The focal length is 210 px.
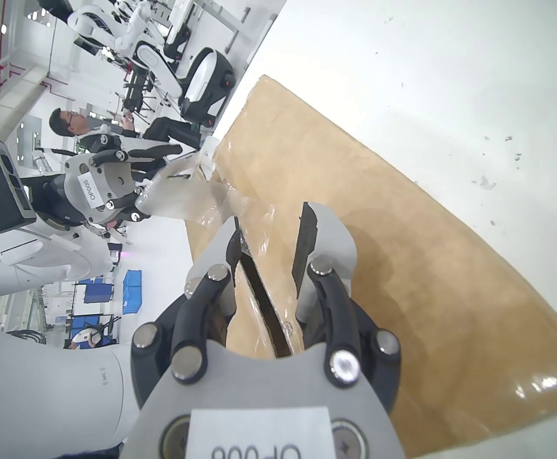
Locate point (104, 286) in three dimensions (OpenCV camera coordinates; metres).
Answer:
(-3.319, 1.285, 4.184)

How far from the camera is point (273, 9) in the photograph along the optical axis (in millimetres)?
1673

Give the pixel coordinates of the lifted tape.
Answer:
[182, 196]

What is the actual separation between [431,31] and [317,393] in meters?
0.396

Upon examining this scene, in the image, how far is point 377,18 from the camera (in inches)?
11.54

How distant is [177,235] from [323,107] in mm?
2436

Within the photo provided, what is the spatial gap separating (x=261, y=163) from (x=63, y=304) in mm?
6545

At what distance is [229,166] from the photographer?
0.736 feet

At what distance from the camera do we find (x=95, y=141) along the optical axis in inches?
7.75

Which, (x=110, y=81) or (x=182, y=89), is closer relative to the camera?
(x=182, y=89)

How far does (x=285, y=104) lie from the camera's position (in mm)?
182

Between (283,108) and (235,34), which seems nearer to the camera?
(283,108)

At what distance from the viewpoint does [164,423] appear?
0.048 metres

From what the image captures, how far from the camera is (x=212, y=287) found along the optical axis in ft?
0.267

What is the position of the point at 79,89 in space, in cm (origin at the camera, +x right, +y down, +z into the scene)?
(-441.3, -318.3, 460.4)

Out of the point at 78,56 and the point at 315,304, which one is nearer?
the point at 315,304

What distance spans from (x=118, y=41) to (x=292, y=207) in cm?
213.6

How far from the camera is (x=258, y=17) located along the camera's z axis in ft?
6.123
